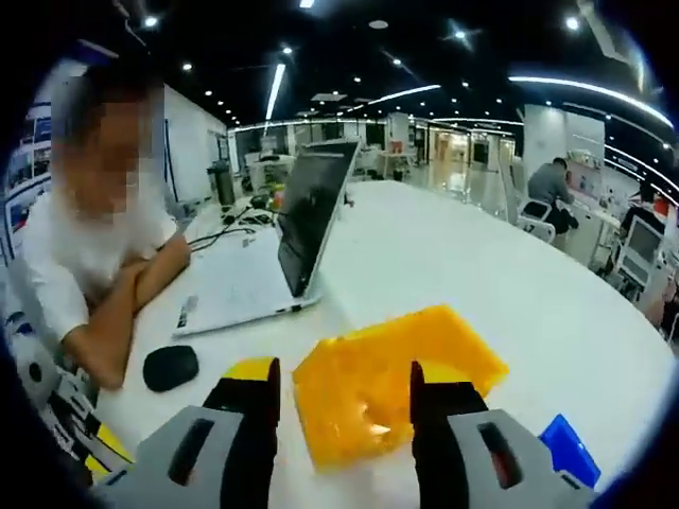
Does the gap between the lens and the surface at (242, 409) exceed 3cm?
Yes

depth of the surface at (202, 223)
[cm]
76.6cm

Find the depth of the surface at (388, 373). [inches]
6.8in

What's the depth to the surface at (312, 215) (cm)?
35.6cm

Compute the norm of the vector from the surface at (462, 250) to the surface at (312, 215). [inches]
14.7in

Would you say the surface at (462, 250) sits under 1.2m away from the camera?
Yes

